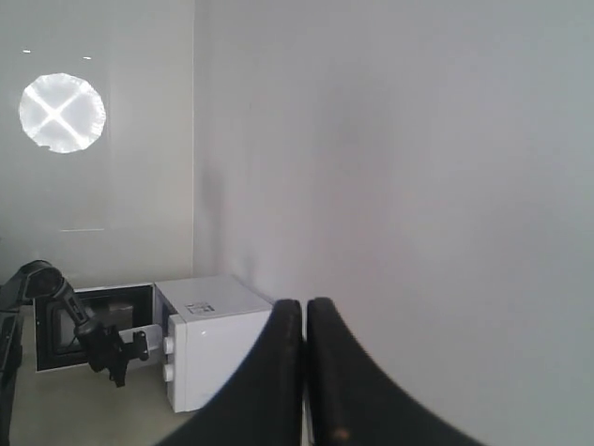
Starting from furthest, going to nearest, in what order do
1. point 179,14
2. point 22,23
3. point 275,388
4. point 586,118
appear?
point 179,14
point 22,23
point 586,118
point 275,388

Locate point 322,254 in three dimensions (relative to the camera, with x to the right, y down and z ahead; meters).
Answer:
(0.061, 0.077, 1.119)

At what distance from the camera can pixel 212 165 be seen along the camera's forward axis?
177.3cm

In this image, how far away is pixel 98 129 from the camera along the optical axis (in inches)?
70.83

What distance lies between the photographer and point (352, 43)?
0.952 meters

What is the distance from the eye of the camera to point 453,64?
72.2 cm

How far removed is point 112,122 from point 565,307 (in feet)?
5.566

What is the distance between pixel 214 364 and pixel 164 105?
1098 millimetres

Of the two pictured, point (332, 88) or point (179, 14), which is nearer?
point (332, 88)

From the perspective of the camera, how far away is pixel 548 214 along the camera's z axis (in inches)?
23.78

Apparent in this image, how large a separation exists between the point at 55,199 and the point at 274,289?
100.2cm

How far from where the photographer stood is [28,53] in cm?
166.1

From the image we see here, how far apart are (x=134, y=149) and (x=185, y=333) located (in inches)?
36.82

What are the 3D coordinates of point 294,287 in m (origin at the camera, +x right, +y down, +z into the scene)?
(-0.008, 0.176, 1.267)

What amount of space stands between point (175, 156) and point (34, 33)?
660mm

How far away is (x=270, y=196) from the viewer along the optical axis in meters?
1.349

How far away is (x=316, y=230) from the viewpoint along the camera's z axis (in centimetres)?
113.4

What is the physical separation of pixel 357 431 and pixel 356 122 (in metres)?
0.931

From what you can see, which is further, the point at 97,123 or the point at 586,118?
the point at 97,123

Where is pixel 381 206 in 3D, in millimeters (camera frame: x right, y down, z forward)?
(165, -33, 903)

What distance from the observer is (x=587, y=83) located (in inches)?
21.69

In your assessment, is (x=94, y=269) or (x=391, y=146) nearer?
(x=391, y=146)

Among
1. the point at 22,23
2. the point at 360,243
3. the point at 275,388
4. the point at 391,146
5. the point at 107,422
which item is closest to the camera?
the point at 275,388
